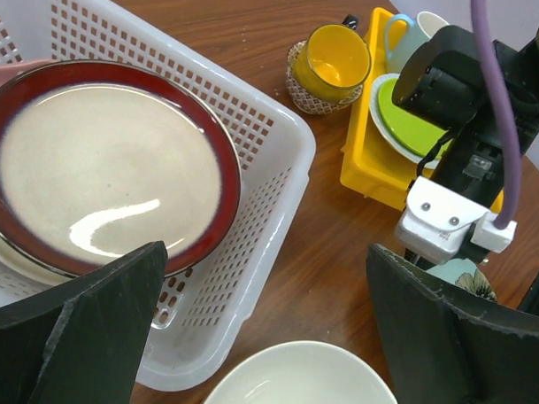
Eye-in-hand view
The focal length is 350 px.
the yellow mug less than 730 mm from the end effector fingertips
Yep
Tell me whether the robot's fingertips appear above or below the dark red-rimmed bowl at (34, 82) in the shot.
Below
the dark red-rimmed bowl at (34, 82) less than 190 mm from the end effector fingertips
Nope
